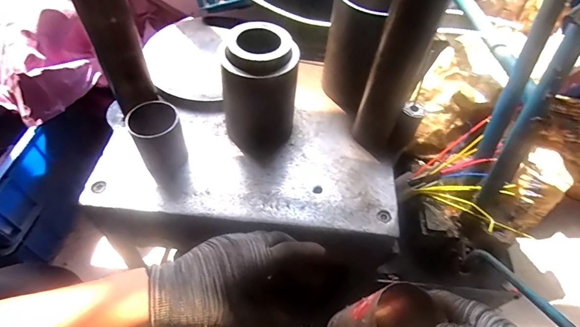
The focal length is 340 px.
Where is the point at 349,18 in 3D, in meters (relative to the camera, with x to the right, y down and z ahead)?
(0.096, -0.231, 0.550)

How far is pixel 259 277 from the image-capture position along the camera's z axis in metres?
0.349

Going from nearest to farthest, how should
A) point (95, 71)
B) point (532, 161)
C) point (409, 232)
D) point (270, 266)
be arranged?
point (270, 266) < point (409, 232) < point (95, 71) < point (532, 161)

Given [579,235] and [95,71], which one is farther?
[579,235]

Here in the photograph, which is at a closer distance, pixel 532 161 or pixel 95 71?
pixel 95 71

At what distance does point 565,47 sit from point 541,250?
2.638ft

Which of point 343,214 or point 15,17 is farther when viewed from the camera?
point 15,17

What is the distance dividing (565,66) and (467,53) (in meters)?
0.354

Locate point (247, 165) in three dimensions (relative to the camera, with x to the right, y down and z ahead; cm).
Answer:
(-6.7, 0.3, 54.6)

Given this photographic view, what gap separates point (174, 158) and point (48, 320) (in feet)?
0.907

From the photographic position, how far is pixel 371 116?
0.537m

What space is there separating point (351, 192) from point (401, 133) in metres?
0.135

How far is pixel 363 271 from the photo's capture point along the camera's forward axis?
586mm

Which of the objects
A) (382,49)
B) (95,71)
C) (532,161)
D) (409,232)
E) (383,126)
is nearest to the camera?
(382,49)

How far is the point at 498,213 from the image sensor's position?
624mm

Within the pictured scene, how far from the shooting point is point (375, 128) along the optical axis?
1.803 feet

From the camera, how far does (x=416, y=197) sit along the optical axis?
2.078ft

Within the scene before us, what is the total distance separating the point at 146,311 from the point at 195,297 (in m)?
0.044

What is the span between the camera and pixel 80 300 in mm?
311

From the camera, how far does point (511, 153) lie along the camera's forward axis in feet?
1.605

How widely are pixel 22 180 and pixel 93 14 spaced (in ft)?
1.520

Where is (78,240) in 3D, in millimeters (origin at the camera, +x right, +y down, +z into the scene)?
(-554, 201, 901)

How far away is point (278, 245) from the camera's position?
0.366 m
